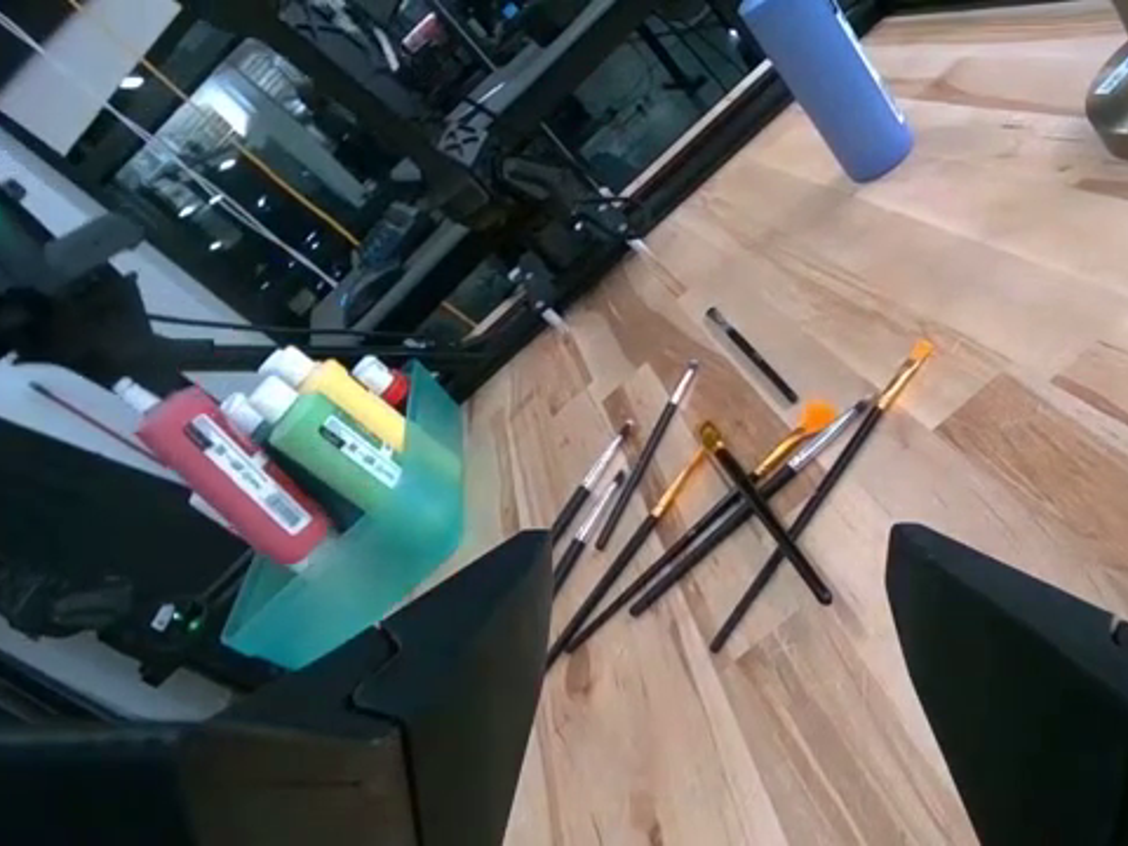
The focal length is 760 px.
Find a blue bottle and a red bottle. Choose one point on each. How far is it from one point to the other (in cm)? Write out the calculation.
Blue bottle: pixel (811, 66), depth: about 46.1 cm
Red bottle: pixel (189, 435), depth: about 49.2 cm
Offset across the image: about 45.8 cm
Depth offset = 49.2 - 46.1 = 3.1 cm
Straight-line distance = sqrt(offset across the image^2 + depth offset^2) = sqrt(45.8^2 + 3.1^2) = 45.9 cm
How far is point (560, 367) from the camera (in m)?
0.653
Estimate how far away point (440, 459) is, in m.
0.613
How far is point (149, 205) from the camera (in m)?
3.364
